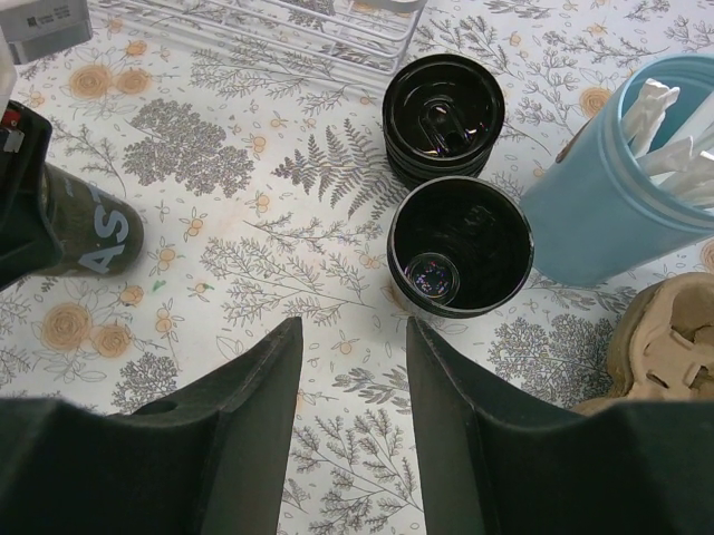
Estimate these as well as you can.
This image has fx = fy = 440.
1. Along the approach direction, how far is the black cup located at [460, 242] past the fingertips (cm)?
Something like 15.4 centimetres.
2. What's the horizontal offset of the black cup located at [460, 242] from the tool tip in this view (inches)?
Just about 3.1 inches to the right.
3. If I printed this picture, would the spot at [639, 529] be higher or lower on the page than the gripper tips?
The spot at [639, 529] is lower in the picture.
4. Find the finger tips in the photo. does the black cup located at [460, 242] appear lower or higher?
The black cup located at [460, 242] is higher in the photo.
